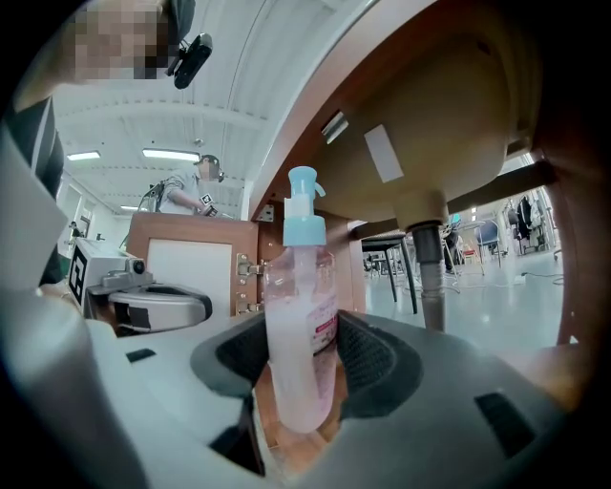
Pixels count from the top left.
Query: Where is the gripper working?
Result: Inside a cabinet under a sink
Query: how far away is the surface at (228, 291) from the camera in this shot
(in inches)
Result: 10.3 inches
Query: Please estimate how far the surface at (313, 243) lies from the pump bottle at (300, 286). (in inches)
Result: 1.0 inches
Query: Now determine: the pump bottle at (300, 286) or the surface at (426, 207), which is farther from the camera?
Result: The surface at (426, 207)
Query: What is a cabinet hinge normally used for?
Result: It lets a cabinet door swing open and closed while staying attached.
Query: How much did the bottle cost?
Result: The photo doesn't show what the bottle cost, so I can't tell.
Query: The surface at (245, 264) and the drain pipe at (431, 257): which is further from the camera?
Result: The surface at (245, 264)
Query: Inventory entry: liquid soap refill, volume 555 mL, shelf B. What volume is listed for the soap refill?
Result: The listed volume is 555 mL.
